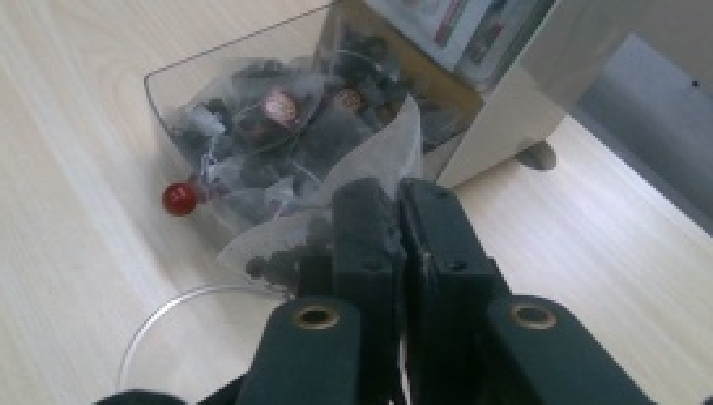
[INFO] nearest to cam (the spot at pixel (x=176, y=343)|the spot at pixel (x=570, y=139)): The spot at pixel (x=176, y=343).
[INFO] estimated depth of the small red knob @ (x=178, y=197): 27.7 cm.
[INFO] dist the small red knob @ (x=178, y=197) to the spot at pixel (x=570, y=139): 34.9 cm.
